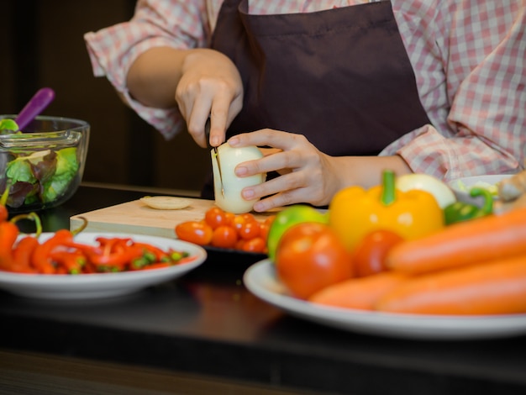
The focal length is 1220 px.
- What depth would a depth sensor at the camera report for the knife at (x=214, y=152) (mm)? Answer in JSON.
- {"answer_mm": 1491}
- How far apart, point to point, are the carrot at (x=358, y=291) and the white onion at (x=233, y=179) (mm)? Answer in JSON.
- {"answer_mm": 524}
- Range to the red tomato at (x=311, y=259) (mm)? Answer in JSON.
- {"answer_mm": 981}
- Compare the depth of the yellow bell pepper at (x=383, y=212) and the white onion at (x=233, y=179); which is closer to the camera? Answer in JSON.
- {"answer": "yellow bell pepper"}
